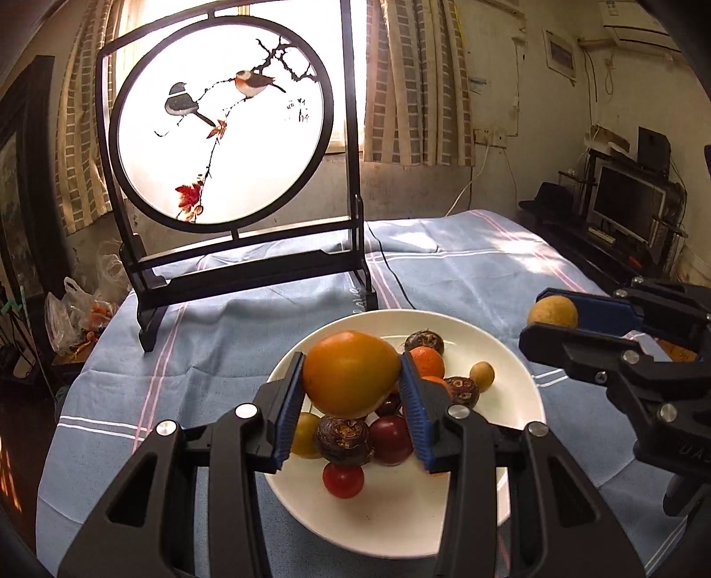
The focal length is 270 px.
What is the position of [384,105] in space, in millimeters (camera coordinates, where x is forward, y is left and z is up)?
(761, -110, 629)

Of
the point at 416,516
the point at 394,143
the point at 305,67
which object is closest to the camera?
the point at 416,516

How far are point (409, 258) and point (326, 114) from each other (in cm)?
28.7

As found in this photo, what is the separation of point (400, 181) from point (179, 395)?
105.0 centimetres

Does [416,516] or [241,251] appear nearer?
[416,516]

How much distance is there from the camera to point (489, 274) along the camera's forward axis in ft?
1.43

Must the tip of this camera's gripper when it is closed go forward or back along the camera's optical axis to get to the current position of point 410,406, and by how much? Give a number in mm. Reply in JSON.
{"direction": "back", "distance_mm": 38}

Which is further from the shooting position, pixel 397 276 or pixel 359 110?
pixel 359 110

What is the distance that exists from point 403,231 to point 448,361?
365 millimetres

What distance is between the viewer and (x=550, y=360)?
0.282 ft

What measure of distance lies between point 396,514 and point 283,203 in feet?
1.20

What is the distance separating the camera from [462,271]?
1.453ft

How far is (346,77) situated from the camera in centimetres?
26.0

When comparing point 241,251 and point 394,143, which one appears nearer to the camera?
point 241,251

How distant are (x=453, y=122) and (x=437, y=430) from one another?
1.02 m

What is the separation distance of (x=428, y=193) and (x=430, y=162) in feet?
0.74

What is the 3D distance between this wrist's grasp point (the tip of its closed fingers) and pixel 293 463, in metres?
0.13

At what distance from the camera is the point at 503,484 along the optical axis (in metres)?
0.15

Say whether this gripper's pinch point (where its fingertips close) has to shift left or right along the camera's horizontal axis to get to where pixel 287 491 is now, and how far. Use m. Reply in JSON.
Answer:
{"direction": "left", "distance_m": 0.046}

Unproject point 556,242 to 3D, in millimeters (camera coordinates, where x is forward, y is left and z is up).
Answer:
(934, -898, 218)

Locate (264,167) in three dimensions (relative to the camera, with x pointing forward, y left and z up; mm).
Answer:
(310, 111, 159)

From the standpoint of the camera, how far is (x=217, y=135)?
10.48 inches

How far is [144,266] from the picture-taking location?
1.041 feet

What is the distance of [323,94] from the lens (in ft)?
0.92

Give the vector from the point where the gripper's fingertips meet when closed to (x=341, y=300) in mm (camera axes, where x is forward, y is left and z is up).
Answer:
(269, 15, 23)

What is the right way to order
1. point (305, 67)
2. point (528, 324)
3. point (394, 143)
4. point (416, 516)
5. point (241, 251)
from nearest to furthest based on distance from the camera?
point (528, 324)
point (416, 516)
point (305, 67)
point (241, 251)
point (394, 143)

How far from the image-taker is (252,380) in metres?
0.28
